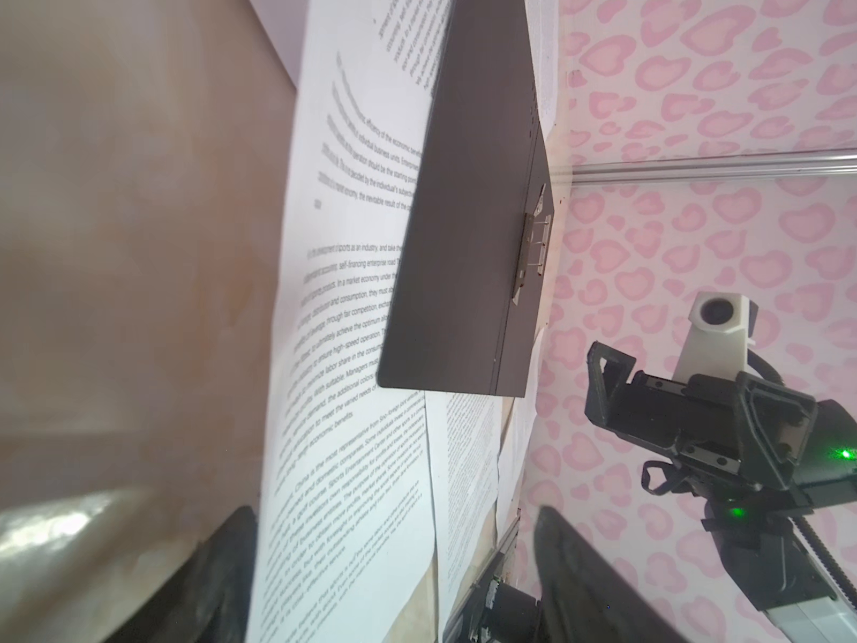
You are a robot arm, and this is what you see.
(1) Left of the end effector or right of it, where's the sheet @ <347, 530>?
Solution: left
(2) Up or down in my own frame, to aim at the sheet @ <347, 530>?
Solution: down
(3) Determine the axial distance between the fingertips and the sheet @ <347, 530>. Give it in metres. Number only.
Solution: 0.052
